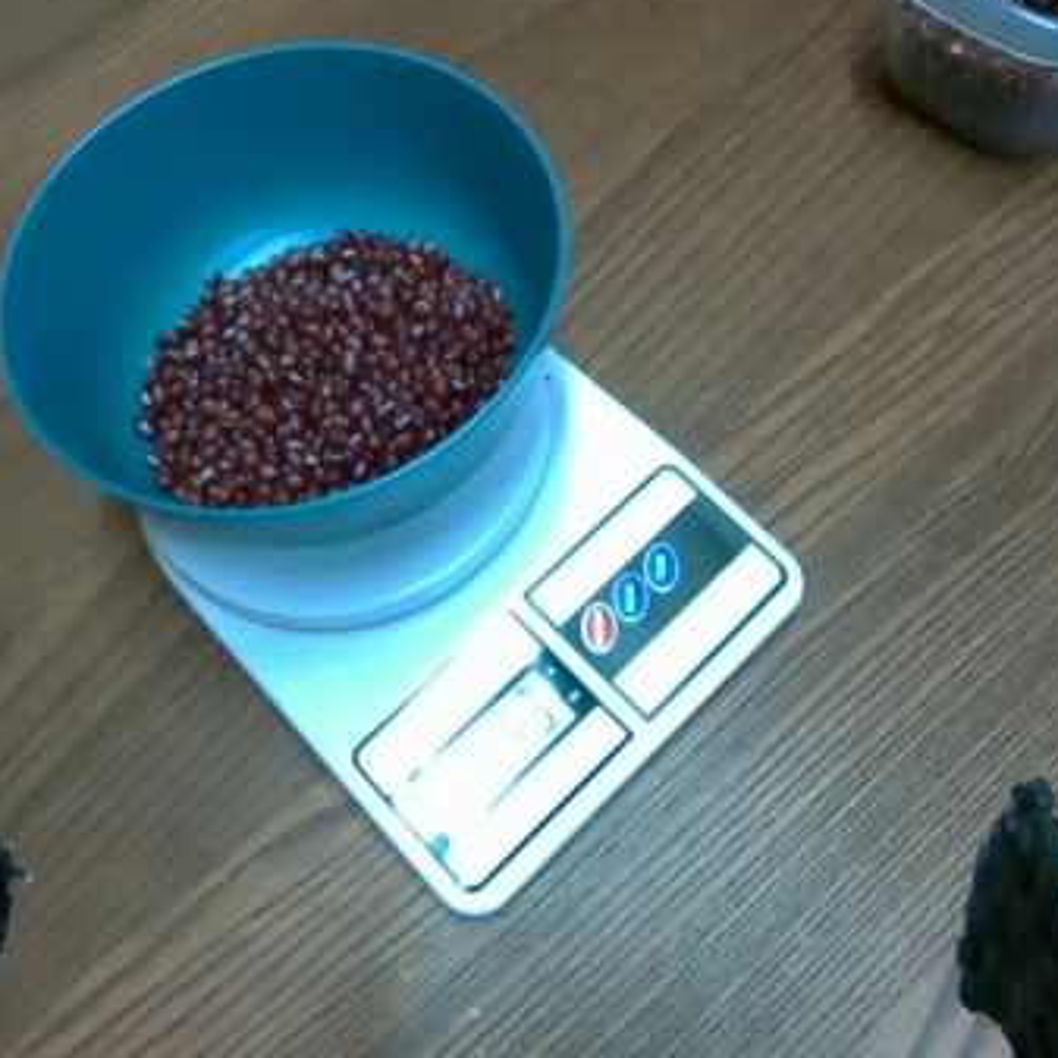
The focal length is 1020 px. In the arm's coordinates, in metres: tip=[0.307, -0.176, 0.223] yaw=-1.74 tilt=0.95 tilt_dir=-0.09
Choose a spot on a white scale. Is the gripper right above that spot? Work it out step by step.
White scale: pixel (488, 648)
Going straight down, the gripper lands at: (572, 977)
Error right in the image: about -0.024 m
Error up in the image: about 0.092 m
Image right, in the arm's axes = (cos(yaw), sin(yaw)) = (cos(-1.74), sin(-1.74)) = (-0.168, -0.986)
Image up, in the arm's axes = (-sin(yaw), cos(yaw)) = (0.986, -0.168)
Move = error right * image right + error up * image up = -0.024 * (-0.168, -0.986) + 0.092 * (0.986, -0.168) = (0.095, 0.008) m
Goal = tip + move = (0.307, -0.176) + (0.095, 0.008) = (0.402, -0.168) m
Length of the move = sqrt(0.095^2 + 0.008^2) = 0.095 m
Lined up (within 0.02 m)? 0.095 >= 0.02, so no
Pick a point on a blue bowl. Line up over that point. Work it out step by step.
Blue bowl: pixel (299, 142)
Going straight down, the gripper lands at: (572, 977)
Error right in the image: about -0.087 m
Error up in the image: about 0.257 m
Image right, in the arm's axes = (cos(yaw), sin(yaw)) = (cos(-1.74), sin(-1.74)) = (-0.168, -0.986)
Image up, in the arm's axes = (-sin(yaw), cos(yaw)) = (0.986, -0.168)
Move = error right * image right + error up * image up = -0.087 * (-0.168, -0.986) + 0.257 * (0.986, -0.168) = (0.268, 0.043) m
Goal = tip + move = (0.307, -0.176) + (0.268, 0.043) = (0.575, -0.133) m
Length of the move = sqrt(0.268^2 + 0.043^2) = 0.271 m
Lined up before the move (within 0.02 m)? 0.271 >= 0.02, so no
